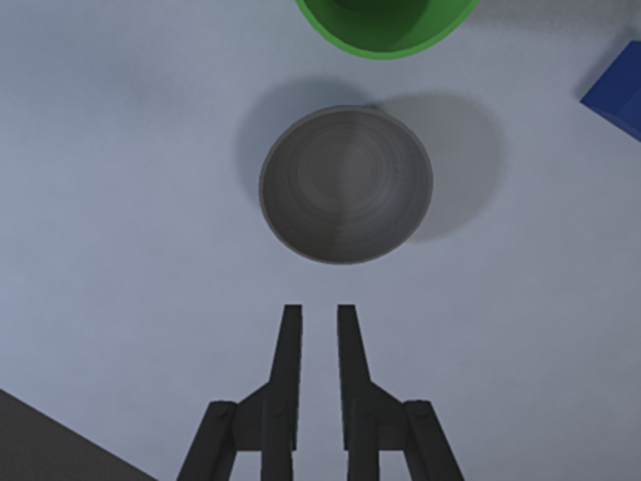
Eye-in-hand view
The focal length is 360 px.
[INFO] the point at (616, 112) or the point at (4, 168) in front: point at (616, 112)
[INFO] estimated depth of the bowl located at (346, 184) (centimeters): 30.4
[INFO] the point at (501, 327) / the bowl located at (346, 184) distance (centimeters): 25.9
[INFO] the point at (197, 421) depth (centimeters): 50.4
